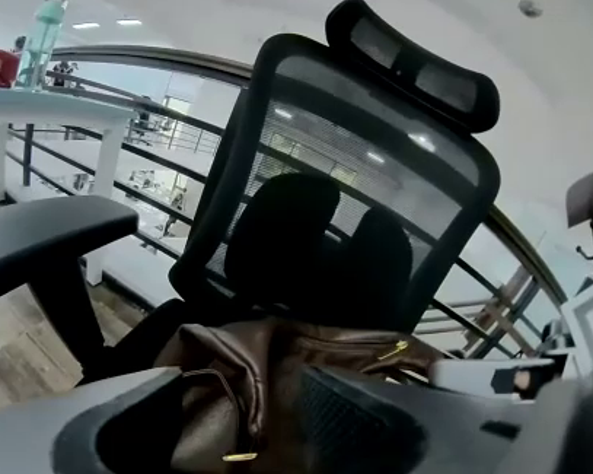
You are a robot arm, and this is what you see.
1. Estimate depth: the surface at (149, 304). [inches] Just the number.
29.6
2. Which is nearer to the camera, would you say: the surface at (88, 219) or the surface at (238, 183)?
surface at (88, 219)
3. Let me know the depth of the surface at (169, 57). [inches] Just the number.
22.7
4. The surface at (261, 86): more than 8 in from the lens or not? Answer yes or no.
yes
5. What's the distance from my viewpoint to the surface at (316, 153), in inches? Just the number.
14.1
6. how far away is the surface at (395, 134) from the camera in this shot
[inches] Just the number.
14.7
